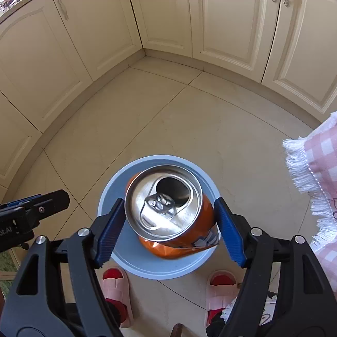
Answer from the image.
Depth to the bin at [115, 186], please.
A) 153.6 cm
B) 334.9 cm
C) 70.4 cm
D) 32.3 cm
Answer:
D
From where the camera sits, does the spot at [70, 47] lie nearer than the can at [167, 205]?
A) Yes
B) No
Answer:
B
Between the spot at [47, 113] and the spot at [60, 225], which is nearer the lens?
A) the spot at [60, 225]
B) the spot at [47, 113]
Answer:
A
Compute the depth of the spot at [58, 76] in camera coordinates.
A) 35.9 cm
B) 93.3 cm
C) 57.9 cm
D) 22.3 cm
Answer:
C
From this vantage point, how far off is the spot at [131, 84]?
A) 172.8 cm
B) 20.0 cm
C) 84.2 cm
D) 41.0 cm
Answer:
C
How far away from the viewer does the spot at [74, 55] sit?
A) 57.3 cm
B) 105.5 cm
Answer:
A
